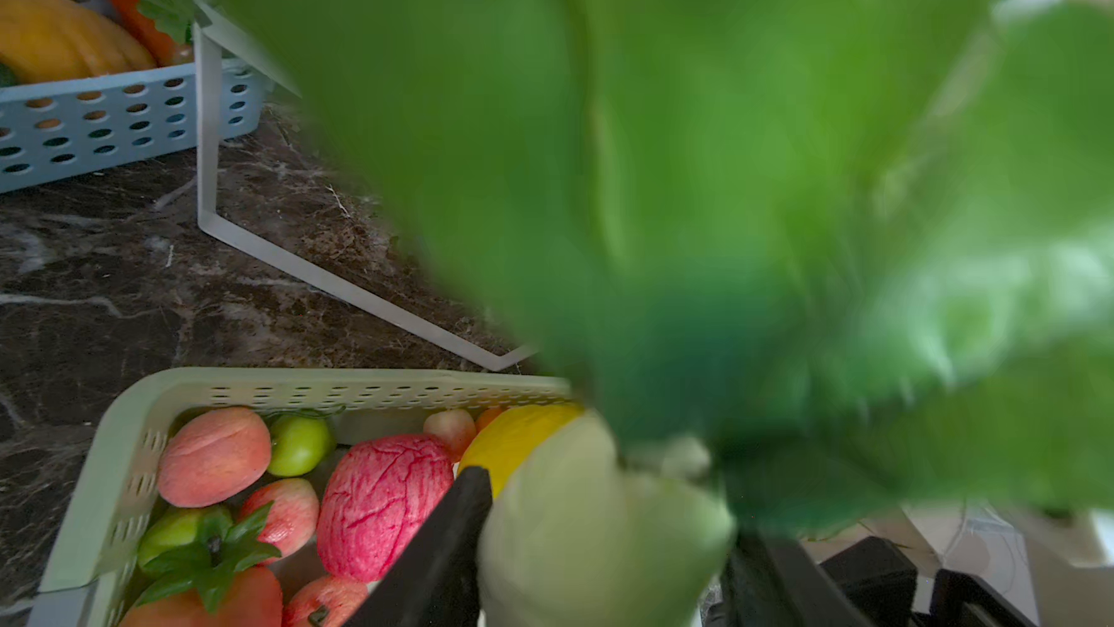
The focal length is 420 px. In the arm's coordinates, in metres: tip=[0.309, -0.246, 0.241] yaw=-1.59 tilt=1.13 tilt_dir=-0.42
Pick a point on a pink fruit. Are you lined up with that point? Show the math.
Pink fruit: at (392, 477)
Where the gripper would land, going straight down: (379, 506)
Gap right in the picture ≈ 0.004 m
Gap up in the picture ≈ 0.011 m
Picture right, in the arm's axes = (cos(yaw), sin(yaw)) = (cos(-1.59), sin(-1.59)) = (-0.019, -1.000)
Picture up, in the arm's axes = (-sin(yaw), cos(yaw)) = (1.000, -0.019)
Move = gap right · picture right + gap up · picture up = 0.004 · (-0.019, -1.000) + 0.011 · (1.000, -0.019) = (0.011, -0.004) m
Target = tip + move = (0.309, -0.246) + (0.011, -0.004) = (0.320, -0.250) m
Distance to move = √(0.011² + (-0.004)²) = 0.012 m
Lined up (within 0.02 m)? 0.012 < 0.02, so yes
